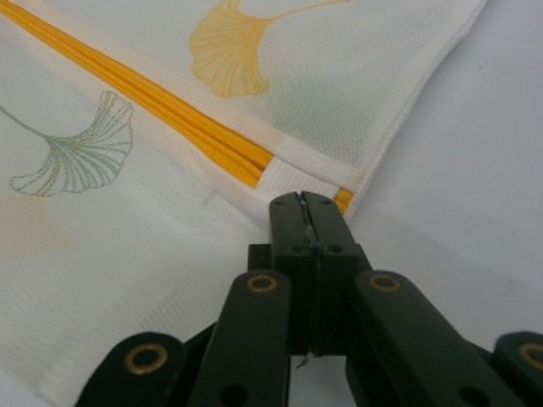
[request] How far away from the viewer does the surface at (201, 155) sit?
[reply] The depth is 4.6 in.
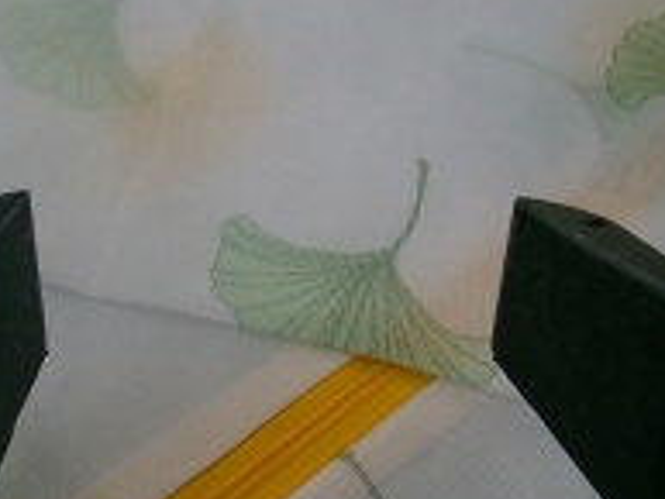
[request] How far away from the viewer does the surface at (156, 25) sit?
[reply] The depth is 6.9 in.
